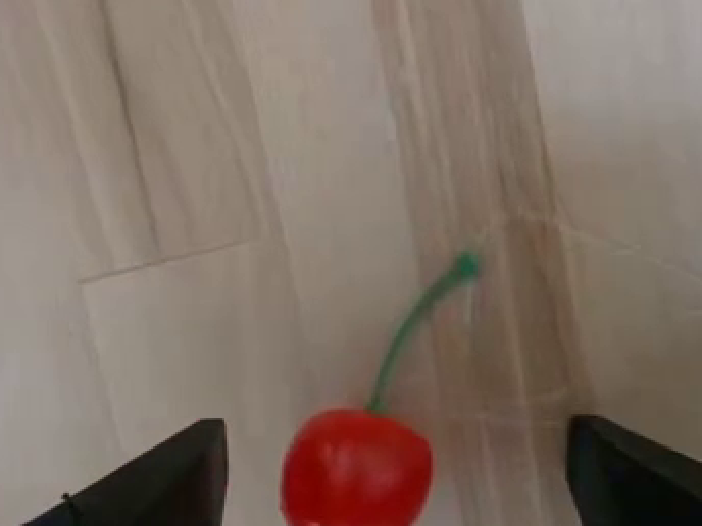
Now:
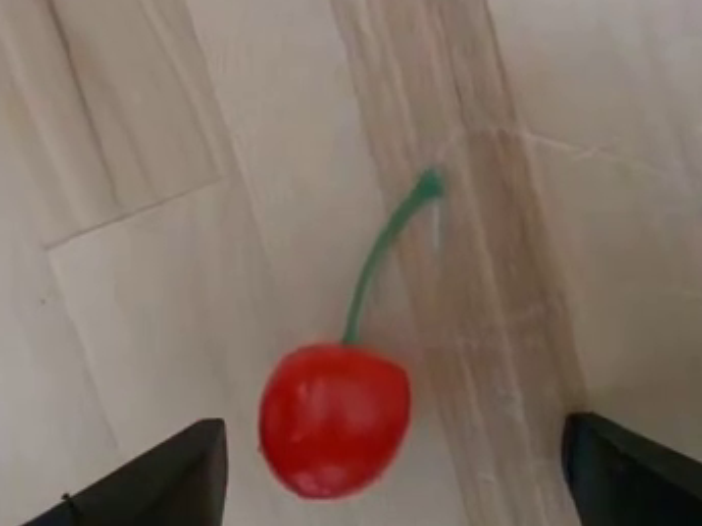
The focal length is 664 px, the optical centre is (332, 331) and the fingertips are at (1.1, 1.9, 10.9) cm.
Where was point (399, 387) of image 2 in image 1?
[422, 458]
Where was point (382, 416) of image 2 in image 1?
[403, 486]
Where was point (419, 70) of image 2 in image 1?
[467, 157]
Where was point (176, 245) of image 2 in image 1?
[211, 294]
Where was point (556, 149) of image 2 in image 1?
[592, 244]
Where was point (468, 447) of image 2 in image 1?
[481, 518]
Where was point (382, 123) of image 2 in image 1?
[426, 201]
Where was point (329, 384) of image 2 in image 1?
[353, 450]
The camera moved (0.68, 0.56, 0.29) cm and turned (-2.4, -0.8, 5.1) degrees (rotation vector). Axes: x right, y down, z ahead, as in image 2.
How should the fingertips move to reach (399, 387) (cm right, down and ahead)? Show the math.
In image 1: (422, 458)
Lens distortion: small
Corrected for the turn = (422, 458) rotated by (2.4, 0.8, -5.1) degrees = (440, 421)
Disparity in x = 440 - 399 = 41 px
Pixels from centre = 440 - 332 = 108 px
Depth = (focal length * move right - pixels from centre * move ahead) / disparity = (664 * 0.68 - 108 * 0.29) / 41 = (451.52 - 31.32) / 41 = 420.2 / 41 = 10.2 cm
Right of the camera = (x - centre x) * depth / focal length = (399 - 332) * 10.2 / 664 = 1.0 cm
Down from the camera = (y - centre y) * depth / focal length = (387 - 331) * 10.2 / 664 = 0.9 cm
From the fingertips = (right, down, depth) - fingertips = (1.0, 0.9, 10.2) - (1.1, 1.9, 10.9) = (-0.1, -1.0, -0.7) cm
Between the fingers? maybe
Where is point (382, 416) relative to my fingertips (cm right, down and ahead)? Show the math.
In image 1: (403, 486)
Lens distortion: small
Corrected for the turn = (403, 486) rotated by (2.4, 0.8, -5.1) degrees = (424, 450)
Disparity in x = 424 - 382 = 42 px
Pixels from centre = 424 - 332 = 92 px
Depth = (focal length * move right - pixels from centre * move ahead) / disparity = (664 * 0.68 - 92 * 0.29) / 42 = (451.52 - 26.68) / 42 = 424.84 / 42 = 10.1 cm
Right of the camera = (x - centre x) * depth / focal length = (382 - 332) * 10.1 / 664 = 0.8 cm
Down from the camera = (y - centre y) * depth / focal length = (416 - 331) * 10.1 / 664 = 1.3 cm
From the fingertips = (right, down, depth) - fingertips = (0.8, 1.3, 10.1) - (1.1, 1.9, 10.9) = (-0.3, -0.6, -0.8) cm
Between the fingers? yes
